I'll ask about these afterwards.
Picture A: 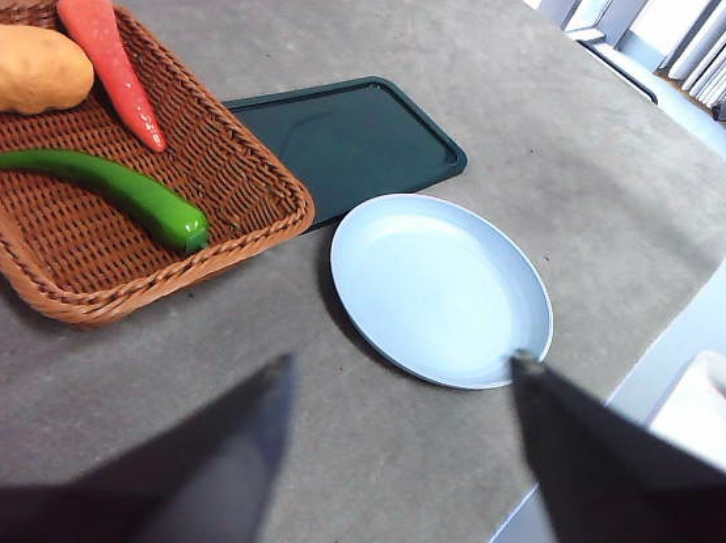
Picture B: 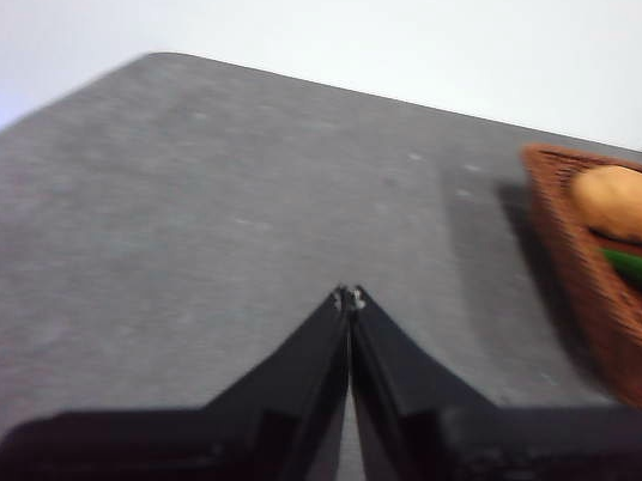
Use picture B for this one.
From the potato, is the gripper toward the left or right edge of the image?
Left

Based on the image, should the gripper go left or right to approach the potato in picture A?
Left

